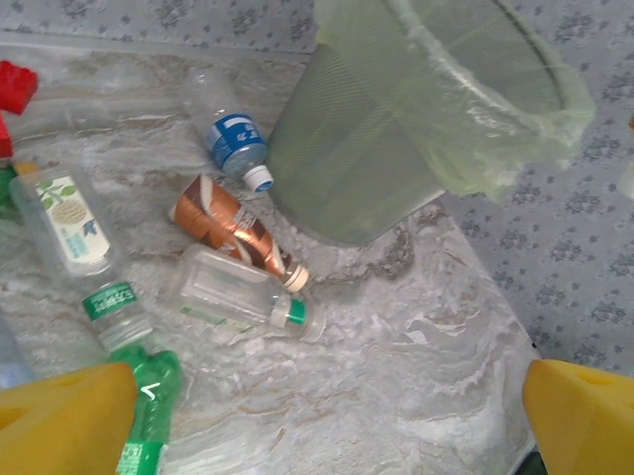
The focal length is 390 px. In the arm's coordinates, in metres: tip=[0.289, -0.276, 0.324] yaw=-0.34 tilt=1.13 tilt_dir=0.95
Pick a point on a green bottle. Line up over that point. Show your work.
Green bottle: pixel (150, 421)
Going straight down, the gripper lands at: (151, 460)
Offset right in the picture ≈ -0.007 m
Offset up in the picture ≈ 0.025 m
Picture right, in the arm's axes = (cos(yaw), sin(yaw)) = (cos(-0.34), sin(-0.34)) = (0.943, -0.333)
Picture up, in the arm's axes = (-sin(yaw), cos(yaw)) = (0.333, 0.943)
Move = offset right * picture right + offset up * picture up = -0.007 * (0.943, -0.333) + 0.025 * (0.333, 0.943) = (0.002, 0.026) m
Target = tip + move = (0.289, -0.276) + (0.002, 0.026) = (0.291, -0.250) m
Length of the move = sqrt(0.002^2 + 0.026^2) = 0.026 m
Lined up to begin with (within 0.02 m)? 0.026 >= 0.02, so no
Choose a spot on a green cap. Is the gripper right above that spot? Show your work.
Green cap: pixel (296, 312)
Going straight down, the gripper lands at: (151, 460)
Offset right in the picture ≈ 0.112 m
Offset up in the picture ≈ 0.142 m
Picture right, in the arm's axes = (cos(yaw), sin(yaw)) = (cos(-0.34), sin(-0.34)) = (0.943, -0.333)
Picture up, in the arm's axes = (-sin(yaw), cos(yaw)) = (0.333, 0.943)
Move = offset right * picture right + offset up * picture up = 0.112 * (0.943, -0.333) + 0.142 * (0.333, 0.943) = (0.153, 0.097) m
Target = tip + move = (0.289, -0.276) + (0.153, 0.097) = (0.442, -0.179) m
Length of the move = sqrt(0.153^2 + 0.097^2) = 0.181 m
Lined up (within 0.02 m)? 0.181 >= 0.02, so no
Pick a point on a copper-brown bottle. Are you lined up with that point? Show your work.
Copper-brown bottle: pixel (222, 220)
Going straight down, the gripper lands at: (151, 460)
Offset right in the picture ≈ 0.016 m
Offset up in the picture ≈ 0.215 m
Picture right, in the arm's axes = (cos(yaw), sin(yaw)) = (cos(-0.34), sin(-0.34)) = (0.943, -0.333)
Picture up, in the arm's axes = (-sin(yaw), cos(yaw)) = (0.333, 0.943)
Move = offset right * picture right + offset up * picture up = 0.016 * (0.943, -0.333) + 0.215 * (0.333, 0.943) = (0.087, 0.197) m
Target = tip + move = (0.289, -0.276) + (0.087, 0.197) = (0.376, -0.079) m
Length of the move = sqrt(0.087^2 + 0.197^2) = 0.215 m
Lined up (within 0.02 m)? 0.215 >= 0.02, so no
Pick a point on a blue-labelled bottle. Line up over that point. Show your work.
Blue-labelled bottle: pixel (236, 143)
Going straight down, the gripper lands at: (151, 460)
Offset right in the picture ≈ 0.015 m
Offset up in the picture ≈ 0.321 m
Picture right, in the arm's axes = (cos(yaw), sin(yaw)) = (cos(-0.34), sin(-0.34)) = (0.943, -0.333)
Picture up, in the arm's axes = (-sin(yaw), cos(yaw)) = (0.333, 0.943)
Move = offset right * picture right + offset up * picture up = 0.015 * (0.943, -0.333) + 0.321 * (0.333, 0.943) = (0.121, 0.298) m
Target = tip + move = (0.289, -0.276) + (0.121, 0.298) = (0.410, 0.022) m
Length of the move = sqrt(0.121^2 + 0.298^2) = 0.322 m
Lined up to begin with (within 0.02 m)? 0.322 >= 0.02, so no
